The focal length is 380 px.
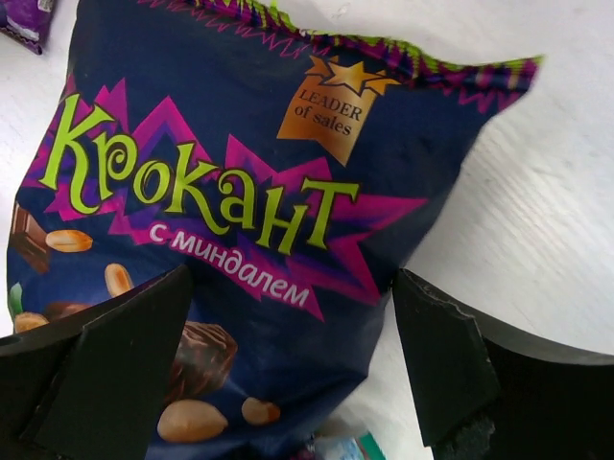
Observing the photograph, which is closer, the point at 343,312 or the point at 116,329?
the point at 116,329

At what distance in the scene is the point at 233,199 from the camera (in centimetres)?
13.3

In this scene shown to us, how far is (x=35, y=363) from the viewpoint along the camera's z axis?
0.07m

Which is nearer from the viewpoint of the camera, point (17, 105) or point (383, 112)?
point (383, 112)

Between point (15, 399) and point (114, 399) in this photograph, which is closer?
point (15, 399)

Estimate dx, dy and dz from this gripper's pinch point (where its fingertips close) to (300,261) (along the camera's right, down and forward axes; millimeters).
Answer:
(4, -7, -15)

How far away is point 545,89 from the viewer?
0.499 ft

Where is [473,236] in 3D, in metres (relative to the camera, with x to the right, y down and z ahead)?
(0.076, 0.000, 0.172)

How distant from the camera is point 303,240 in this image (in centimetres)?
13.2

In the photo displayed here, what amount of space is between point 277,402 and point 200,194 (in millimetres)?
91

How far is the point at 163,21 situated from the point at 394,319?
0.545 ft

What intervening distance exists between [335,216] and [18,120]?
21.6 cm

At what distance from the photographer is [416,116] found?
130 millimetres

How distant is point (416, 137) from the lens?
0.13 m

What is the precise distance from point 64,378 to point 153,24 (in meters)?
0.13

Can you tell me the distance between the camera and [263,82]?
12.9cm

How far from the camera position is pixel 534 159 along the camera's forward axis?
0.16 m

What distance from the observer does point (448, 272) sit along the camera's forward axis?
0.586ft

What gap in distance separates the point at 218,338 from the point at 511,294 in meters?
0.13

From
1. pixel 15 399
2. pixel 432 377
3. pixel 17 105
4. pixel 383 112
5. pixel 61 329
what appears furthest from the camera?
pixel 17 105

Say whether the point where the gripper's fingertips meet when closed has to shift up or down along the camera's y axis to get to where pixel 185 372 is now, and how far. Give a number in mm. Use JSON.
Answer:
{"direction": "down", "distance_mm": 38}

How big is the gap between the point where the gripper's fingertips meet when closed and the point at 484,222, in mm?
92

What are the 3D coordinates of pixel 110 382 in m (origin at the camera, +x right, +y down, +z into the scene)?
(-0.047, 0.036, 0.090)

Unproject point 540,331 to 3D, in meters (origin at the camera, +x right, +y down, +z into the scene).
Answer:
(0.109, 0.045, 0.174)

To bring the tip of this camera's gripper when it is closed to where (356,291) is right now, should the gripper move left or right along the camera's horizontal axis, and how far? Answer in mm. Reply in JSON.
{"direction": "right", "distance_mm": 25}

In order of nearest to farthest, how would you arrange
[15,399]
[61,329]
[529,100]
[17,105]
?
[15,399] < [61,329] < [529,100] < [17,105]
